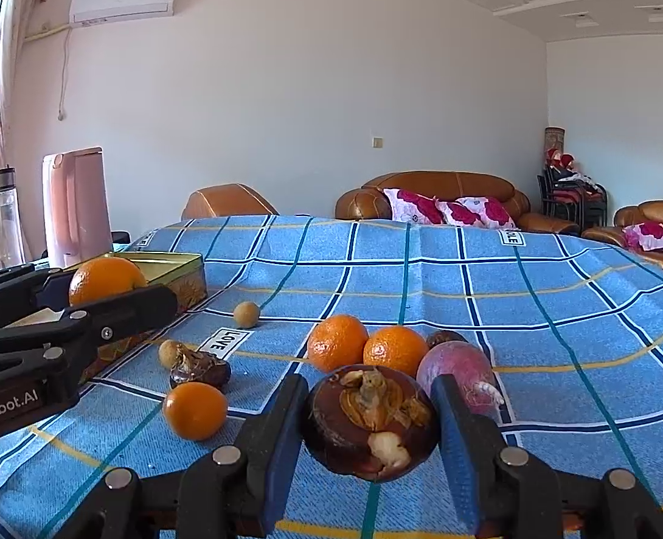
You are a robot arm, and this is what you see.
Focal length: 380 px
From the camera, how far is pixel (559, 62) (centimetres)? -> 350.7 cm.
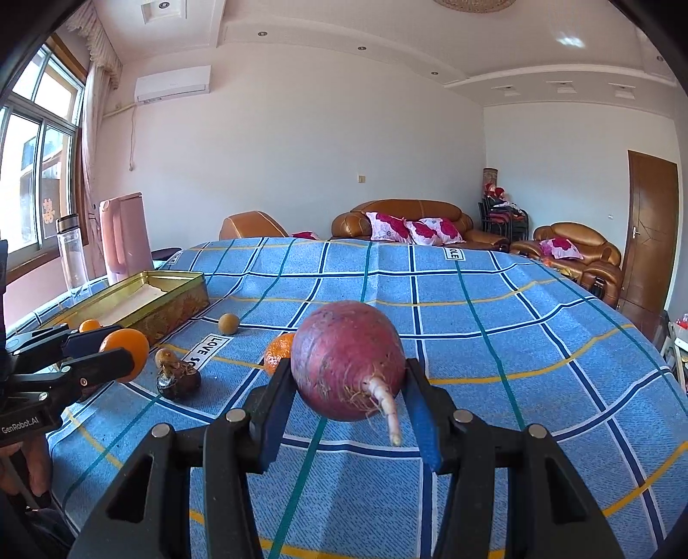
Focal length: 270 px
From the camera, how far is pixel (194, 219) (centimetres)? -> 219.5 cm.
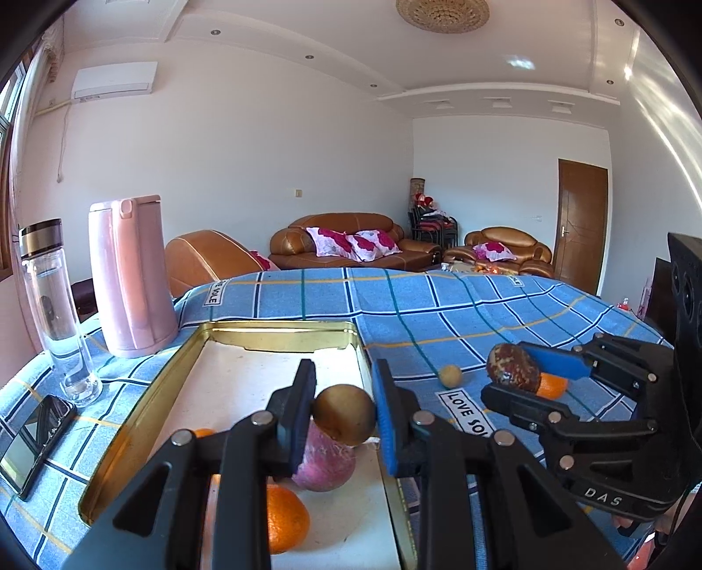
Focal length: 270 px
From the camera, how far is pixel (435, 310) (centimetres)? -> 44.7 cm.
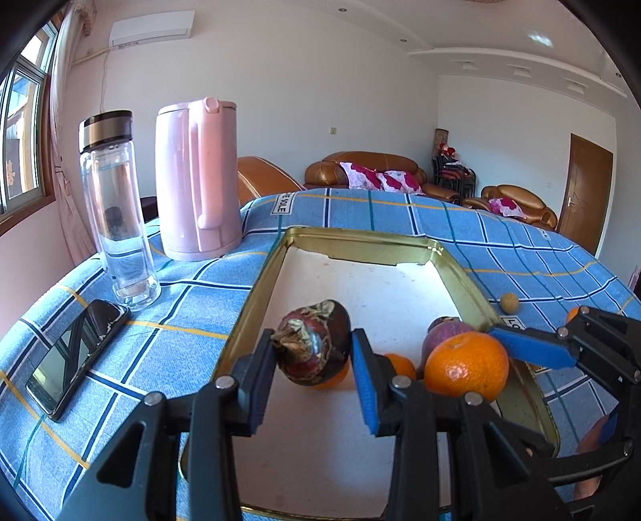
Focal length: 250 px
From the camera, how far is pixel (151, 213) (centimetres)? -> 152.5 cm.
